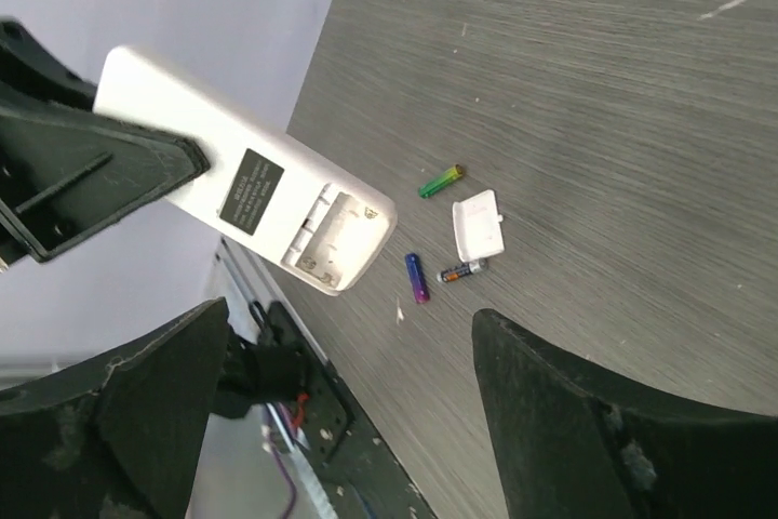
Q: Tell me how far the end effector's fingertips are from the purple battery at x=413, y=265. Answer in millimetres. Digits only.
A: 253
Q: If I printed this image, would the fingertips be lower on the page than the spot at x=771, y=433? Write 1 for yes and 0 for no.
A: 0
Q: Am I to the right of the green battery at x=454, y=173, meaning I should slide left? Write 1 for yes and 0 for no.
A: 0
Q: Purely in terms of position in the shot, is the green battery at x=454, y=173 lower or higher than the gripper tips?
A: higher
